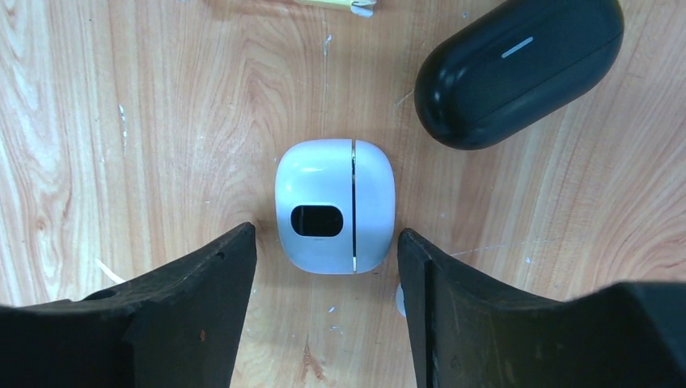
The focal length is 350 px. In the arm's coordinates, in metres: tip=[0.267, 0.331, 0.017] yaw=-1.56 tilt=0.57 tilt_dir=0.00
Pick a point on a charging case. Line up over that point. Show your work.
Charging case: pixel (334, 206)
Going straight down, the gripper lands at: (325, 233)
Gap right in the image: about 0.004 m
Gap up in the image: about 0.016 m
Image right, in the arm's axes = (cos(yaw), sin(yaw)) = (cos(-1.56), sin(-1.56)) = (0.011, -1.000)
Image up, in the arm's axes = (-sin(yaw), cos(yaw)) = (1.000, 0.011)
Move = gap right * image right + gap up * image up = 0.004 * (0.011, -1.000) + 0.016 * (1.000, 0.011) = (0.016, -0.004) m
New position = tip + move = (0.267, 0.331) + (0.016, -0.004) = (0.283, 0.327) m
Length of the move = sqrt(0.016^2 + (-0.004)^2) = 0.016 m
Lined up before moving (within 0.02 m)? 0.016 < 0.02, so yes
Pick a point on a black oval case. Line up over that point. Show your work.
Black oval case: pixel (522, 69)
Going straight down, the gripper lands at: (325, 233)
Gap right in the image: about 0.063 m
Gap up in the image: about 0.065 m
Image right, in the arm's axes = (cos(yaw), sin(yaw)) = (cos(-1.56), sin(-1.56)) = (0.011, -1.000)
Image up, in the arm's axes = (-sin(yaw), cos(yaw)) = (1.000, 0.011)
Move = gap right * image right + gap up * image up = 0.063 * (0.011, -1.000) + 0.065 * (1.000, 0.011) = (0.066, -0.062) m
New position = tip + move = (0.267, 0.331) + (0.066, -0.062) = (0.333, 0.269) m
Length of the move = sqrt(0.066^2 + (-0.062)^2) = 0.091 m
Lined up before moving (within 0.02 m)? 0.091 >= 0.02, so no
